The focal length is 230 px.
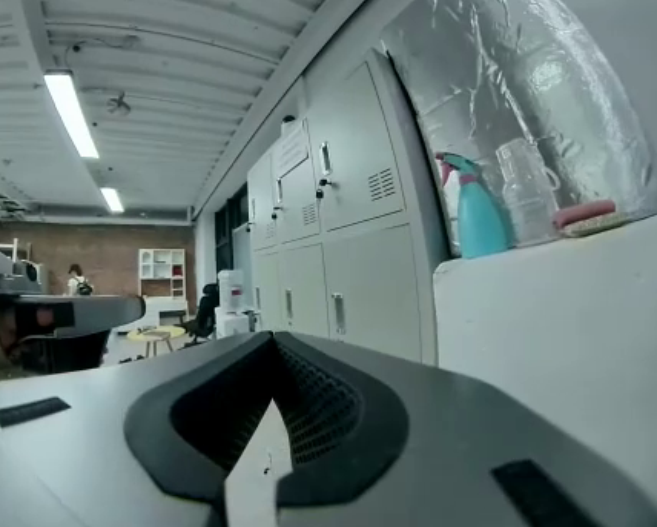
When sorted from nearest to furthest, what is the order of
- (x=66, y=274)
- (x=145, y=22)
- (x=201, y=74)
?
(x=145, y=22) < (x=201, y=74) < (x=66, y=274)

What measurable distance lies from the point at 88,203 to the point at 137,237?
1.260 metres

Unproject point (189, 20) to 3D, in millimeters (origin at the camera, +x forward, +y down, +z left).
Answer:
(819, -1562, 836)

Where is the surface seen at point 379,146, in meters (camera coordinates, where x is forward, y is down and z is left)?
(0.516, -0.272, -0.132)

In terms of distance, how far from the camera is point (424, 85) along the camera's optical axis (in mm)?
468

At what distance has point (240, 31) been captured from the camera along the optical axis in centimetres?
103.6

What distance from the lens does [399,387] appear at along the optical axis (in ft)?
0.222

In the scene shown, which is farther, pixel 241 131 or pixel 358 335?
pixel 241 131

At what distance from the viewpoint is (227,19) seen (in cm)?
91.1

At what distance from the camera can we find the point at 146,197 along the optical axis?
3.538 meters

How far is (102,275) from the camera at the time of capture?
3.462 metres

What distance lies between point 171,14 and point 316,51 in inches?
40.87

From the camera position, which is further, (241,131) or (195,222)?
(195,222)

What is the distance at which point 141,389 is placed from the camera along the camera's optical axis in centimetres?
4.9

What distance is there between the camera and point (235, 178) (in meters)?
2.997

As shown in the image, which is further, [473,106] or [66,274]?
[66,274]

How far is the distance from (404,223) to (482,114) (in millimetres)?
287

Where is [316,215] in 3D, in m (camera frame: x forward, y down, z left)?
(0.722, -0.148, 0.034)

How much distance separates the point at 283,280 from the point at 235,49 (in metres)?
1.724

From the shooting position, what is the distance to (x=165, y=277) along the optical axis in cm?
409.3

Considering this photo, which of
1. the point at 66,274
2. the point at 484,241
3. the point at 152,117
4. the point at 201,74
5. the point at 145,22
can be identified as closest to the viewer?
the point at 484,241

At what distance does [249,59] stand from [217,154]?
1.662m

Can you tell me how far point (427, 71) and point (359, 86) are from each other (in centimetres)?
18.1
